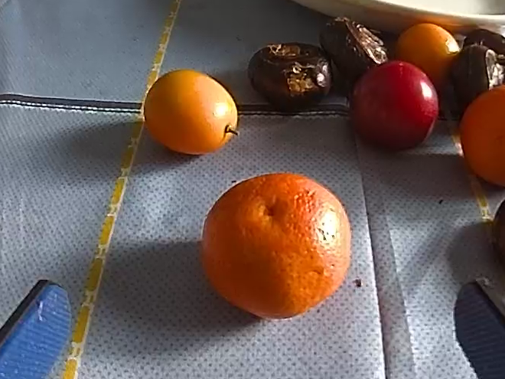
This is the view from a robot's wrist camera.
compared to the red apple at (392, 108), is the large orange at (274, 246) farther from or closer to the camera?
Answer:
Closer.
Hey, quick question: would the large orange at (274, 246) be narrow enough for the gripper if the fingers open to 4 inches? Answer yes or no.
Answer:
Yes.
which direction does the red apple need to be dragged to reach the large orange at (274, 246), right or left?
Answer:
Left.
